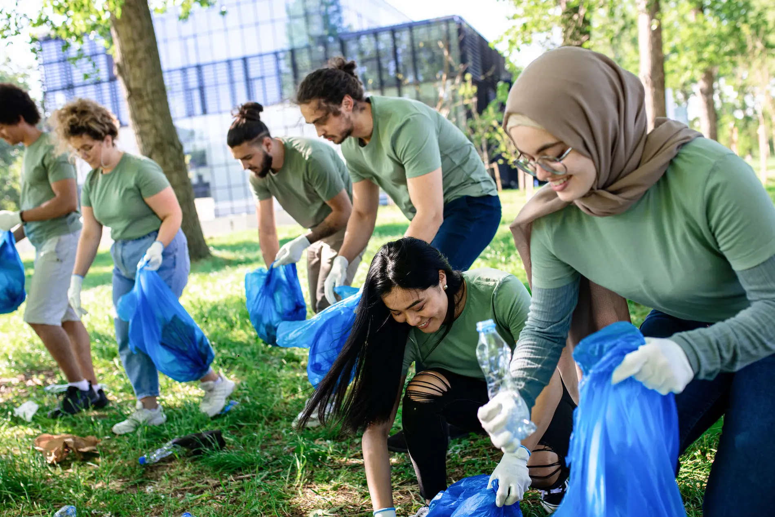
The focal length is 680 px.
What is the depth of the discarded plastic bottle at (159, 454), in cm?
298.8
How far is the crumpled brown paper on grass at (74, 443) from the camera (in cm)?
306.4
